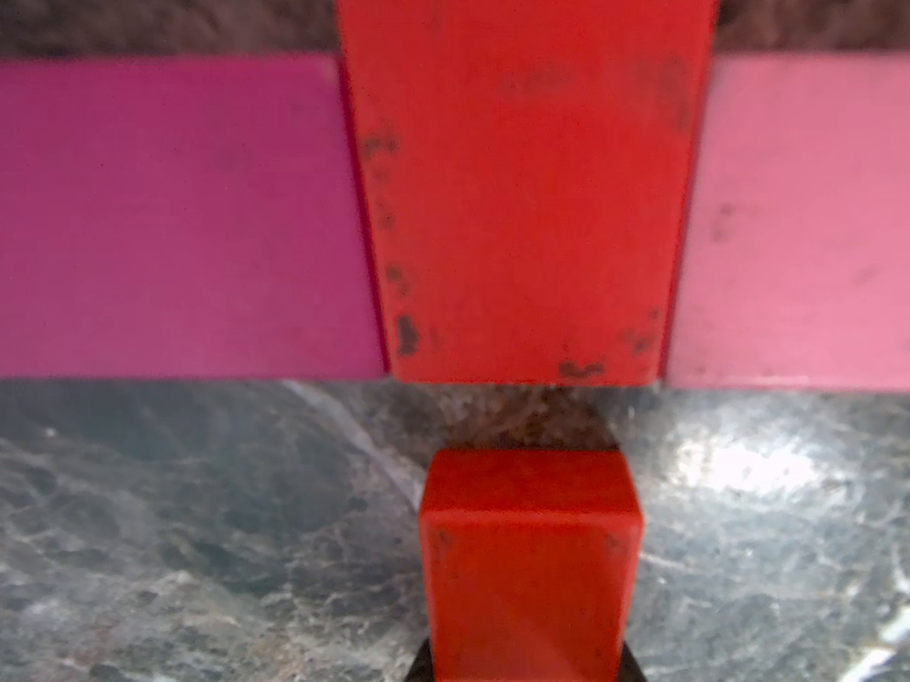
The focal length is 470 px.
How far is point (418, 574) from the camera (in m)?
0.087
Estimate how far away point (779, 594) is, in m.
0.086
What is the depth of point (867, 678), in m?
0.096
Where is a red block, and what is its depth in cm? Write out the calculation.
Location: (524, 105)
Edges: (365, 189), (687, 189)
Size in pixels = 687 - 365 = 322 px
Real size ≈ 2.9 cm
Distance = focal length · real size / size in pixels = 470 · 2.9 / 322 = 4.2 cm
